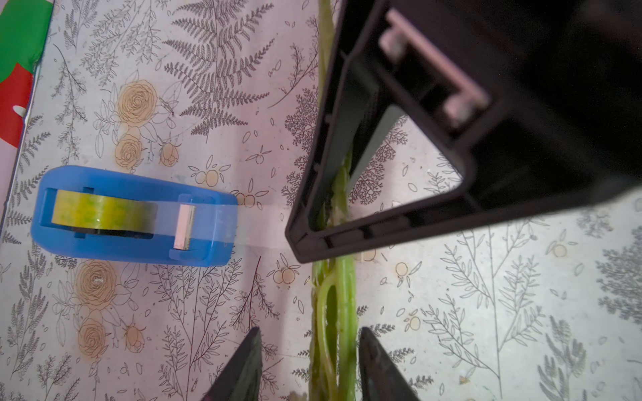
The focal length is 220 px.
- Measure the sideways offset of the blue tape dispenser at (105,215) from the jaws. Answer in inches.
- 4.8 in to the left
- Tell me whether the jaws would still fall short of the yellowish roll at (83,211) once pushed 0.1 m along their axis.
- no
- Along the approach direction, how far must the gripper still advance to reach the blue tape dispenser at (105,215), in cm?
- 5.4 cm
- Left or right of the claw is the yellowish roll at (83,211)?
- left
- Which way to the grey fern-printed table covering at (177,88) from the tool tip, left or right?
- left
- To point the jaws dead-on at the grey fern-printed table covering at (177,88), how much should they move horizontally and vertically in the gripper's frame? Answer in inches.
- 4.5 in to the left, then 3.4 in up
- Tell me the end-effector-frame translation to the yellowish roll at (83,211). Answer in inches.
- 5.2 in to the left, then 1.1 in up, then 2.0 in forward
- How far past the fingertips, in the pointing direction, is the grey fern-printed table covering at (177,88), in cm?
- 14.7 cm
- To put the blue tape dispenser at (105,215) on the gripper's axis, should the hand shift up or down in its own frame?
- up
